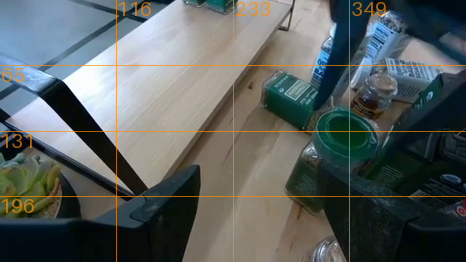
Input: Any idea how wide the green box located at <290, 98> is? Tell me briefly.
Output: The green box located at <290, 98> is roughly 7 cm across.
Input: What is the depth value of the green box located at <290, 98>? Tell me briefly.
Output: The green box located at <290, 98> lies at roughly 28 cm from the camera.
